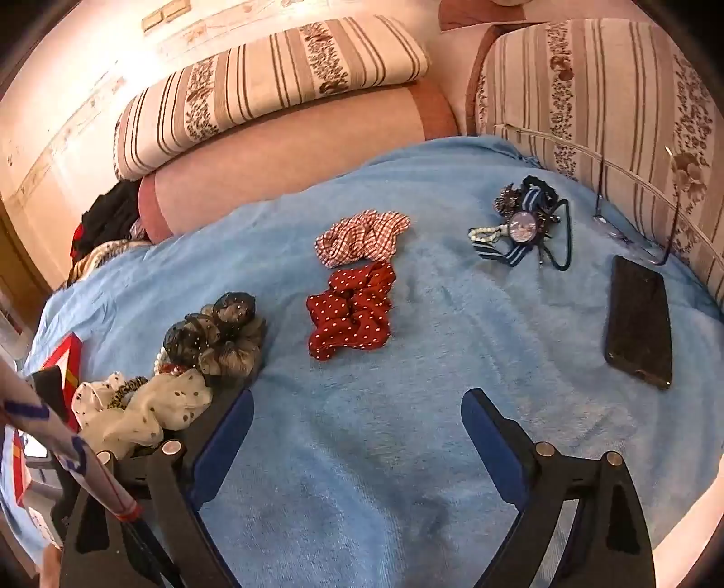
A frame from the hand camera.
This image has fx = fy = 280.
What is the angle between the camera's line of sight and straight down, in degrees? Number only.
47

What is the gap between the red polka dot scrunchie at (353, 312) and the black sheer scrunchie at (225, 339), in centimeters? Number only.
5

